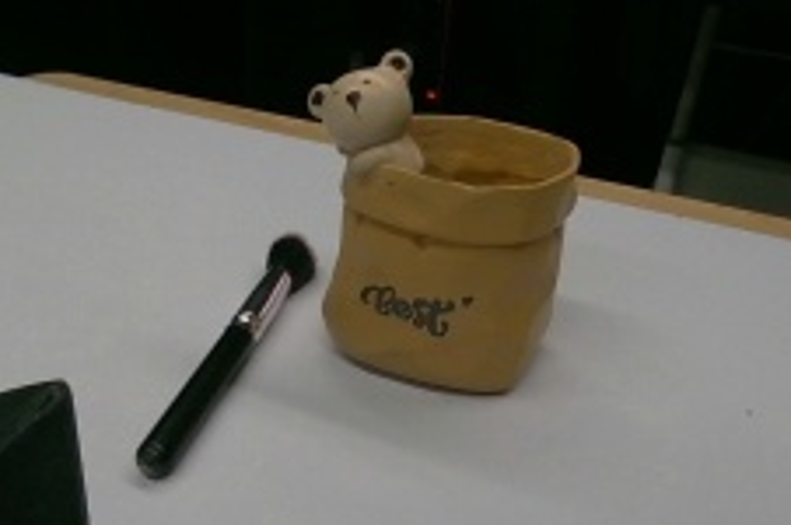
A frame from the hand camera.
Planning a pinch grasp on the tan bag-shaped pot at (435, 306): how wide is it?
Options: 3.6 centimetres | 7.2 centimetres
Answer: 7.2 centimetres
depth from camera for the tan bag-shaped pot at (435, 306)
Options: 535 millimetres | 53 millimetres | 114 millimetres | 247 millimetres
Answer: 247 millimetres
